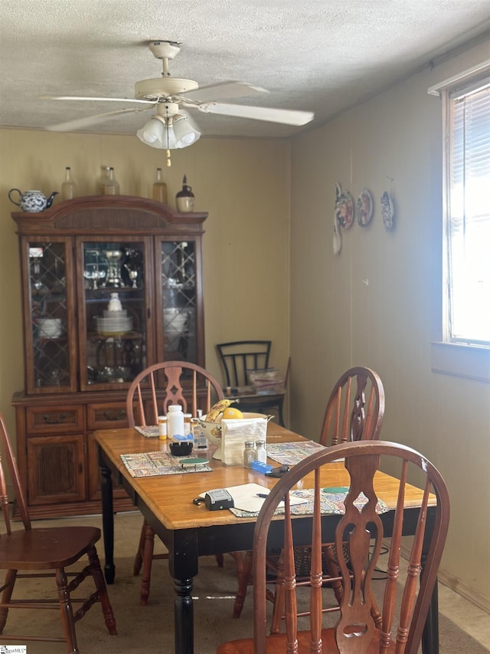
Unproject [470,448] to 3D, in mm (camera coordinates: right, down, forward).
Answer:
(1007, 544, 3246)

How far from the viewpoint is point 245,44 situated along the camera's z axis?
10.4ft

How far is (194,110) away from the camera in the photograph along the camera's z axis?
4316 mm

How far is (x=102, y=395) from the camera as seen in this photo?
4.59 m

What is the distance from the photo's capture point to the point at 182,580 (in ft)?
6.35

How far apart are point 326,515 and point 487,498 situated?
139cm

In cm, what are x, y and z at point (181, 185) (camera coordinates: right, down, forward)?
(-46, -101, 518)

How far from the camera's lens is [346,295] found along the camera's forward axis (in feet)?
14.7

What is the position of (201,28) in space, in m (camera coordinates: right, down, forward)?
(-0.18, -1.21, 2.95)

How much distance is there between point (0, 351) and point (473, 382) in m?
3.13

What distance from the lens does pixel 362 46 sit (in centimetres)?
323

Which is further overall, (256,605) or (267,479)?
(267,479)

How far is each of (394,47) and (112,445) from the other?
2.15 m

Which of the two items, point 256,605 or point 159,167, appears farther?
point 159,167

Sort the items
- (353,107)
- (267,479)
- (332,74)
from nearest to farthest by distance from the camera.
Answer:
(267,479) → (332,74) → (353,107)

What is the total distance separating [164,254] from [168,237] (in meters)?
0.12

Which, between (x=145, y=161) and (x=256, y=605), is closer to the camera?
(x=256, y=605)

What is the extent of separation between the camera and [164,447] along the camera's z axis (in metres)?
3.01

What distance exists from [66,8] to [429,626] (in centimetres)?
245

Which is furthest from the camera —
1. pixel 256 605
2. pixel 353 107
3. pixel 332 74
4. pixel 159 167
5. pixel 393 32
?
pixel 159 167

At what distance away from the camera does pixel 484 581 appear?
3166 millimetres

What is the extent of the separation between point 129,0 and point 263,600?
6.94ft

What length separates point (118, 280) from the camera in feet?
15.6
